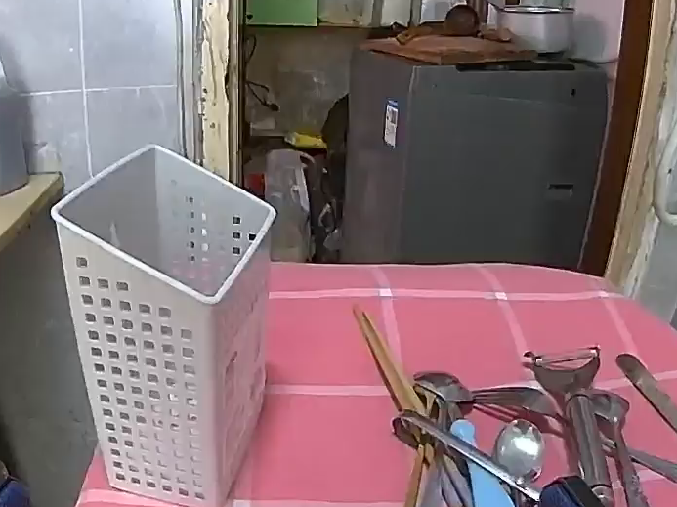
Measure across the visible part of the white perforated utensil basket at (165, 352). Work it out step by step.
Actual size: about 19.9 cm
Opposite edges: (146, 496), (166, 149)
Size in the image = sqrt((166 - 146)^2 + (496 - 149)^2) = 348 px
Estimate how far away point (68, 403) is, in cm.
101.9
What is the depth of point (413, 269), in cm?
53.7
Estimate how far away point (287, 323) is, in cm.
46.7
